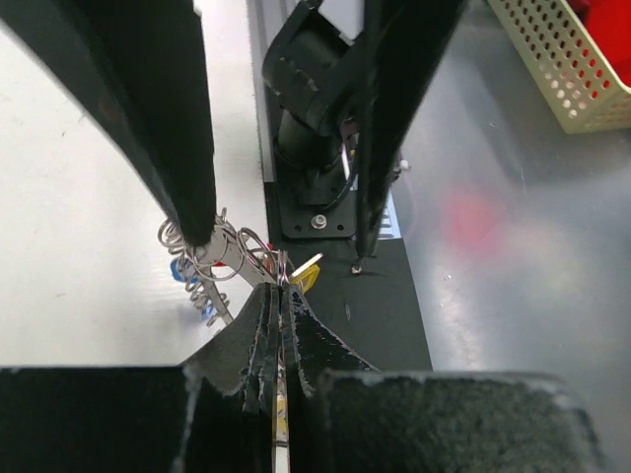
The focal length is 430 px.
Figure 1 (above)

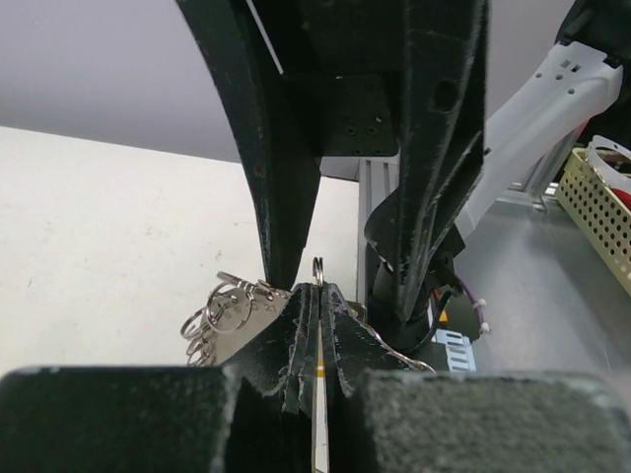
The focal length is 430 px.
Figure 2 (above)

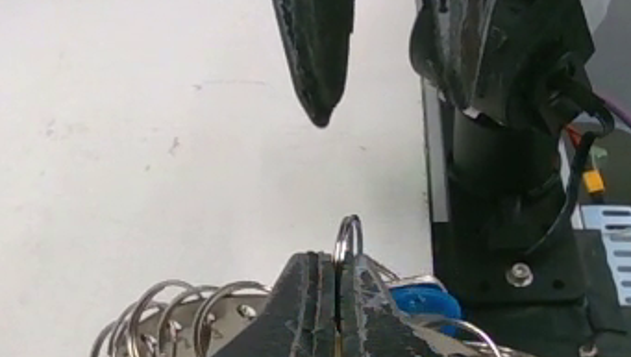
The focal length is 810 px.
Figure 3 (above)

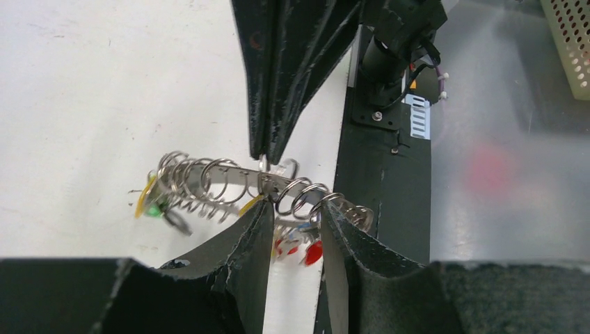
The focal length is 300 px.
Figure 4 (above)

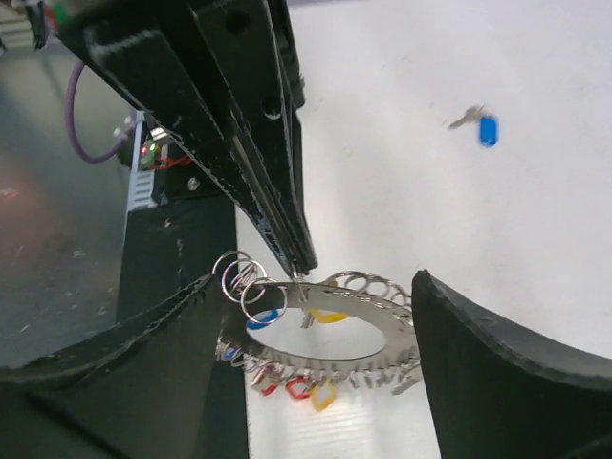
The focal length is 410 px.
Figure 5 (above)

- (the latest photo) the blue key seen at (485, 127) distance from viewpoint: 50.3cm
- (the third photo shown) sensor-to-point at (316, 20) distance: 15.8cm
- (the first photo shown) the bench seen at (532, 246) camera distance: 45.3cm
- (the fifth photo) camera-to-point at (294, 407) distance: 36.1cm
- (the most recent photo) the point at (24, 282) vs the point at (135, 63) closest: the point at (135, 63)
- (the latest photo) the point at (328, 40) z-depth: 61.9cm
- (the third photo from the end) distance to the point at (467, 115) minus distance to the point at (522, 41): 5.7cm
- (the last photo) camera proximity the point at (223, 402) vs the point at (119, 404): the point at (119, 404)
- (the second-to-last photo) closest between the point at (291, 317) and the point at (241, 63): the point at (291, 317)
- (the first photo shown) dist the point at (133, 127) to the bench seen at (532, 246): 44.8cm
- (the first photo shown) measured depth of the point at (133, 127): 9.1cm
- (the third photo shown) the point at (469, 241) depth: 45.1cm
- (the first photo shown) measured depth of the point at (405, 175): 45.1cm
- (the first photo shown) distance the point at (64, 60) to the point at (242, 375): 6.8cm
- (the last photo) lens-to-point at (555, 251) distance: 41.7cm
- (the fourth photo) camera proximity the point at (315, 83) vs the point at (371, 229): the point at (315, 83)
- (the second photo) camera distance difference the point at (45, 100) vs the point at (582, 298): 14.8cm
